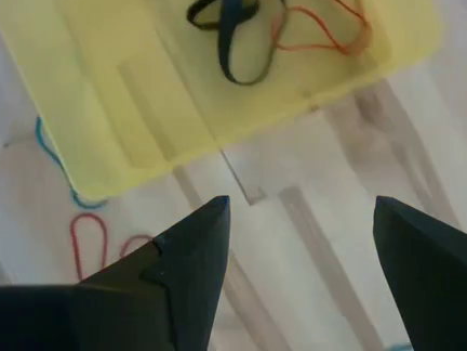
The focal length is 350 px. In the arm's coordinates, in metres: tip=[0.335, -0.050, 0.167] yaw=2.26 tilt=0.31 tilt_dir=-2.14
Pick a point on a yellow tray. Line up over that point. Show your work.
Yellow tray: at (141, 106)
Going straight down, the gripper lands at: (310, 165)
Gap right in the image ≈ -0.138 m
Gap up in the image ≈ 0.046 m
Image right, in the arm's axes = (cos(yaw), sin(yaw)) = (cos(2.26), sin(2.26)) = (-0.636, 0.772)
Image up, in the arm's axes = (-sin(yaw), cos(yaw)) = (-0.772, -0.636)
Move = gap right × image right + gap up × image up = -0.138 × (-0.636, 0.772) + 0.046 × (-0.772, -0.636) = (0.052, -0.136) m
Goal = tip + move = (0.335, -0.050) + (0.052, -0.136) = (0.387, -0.186) m
Distance to move = √(0.052² + (-0.136)²) = 0.146 m
Lined up before moving (within 0.02 m)? 0.146 ≥ 0.02, so no
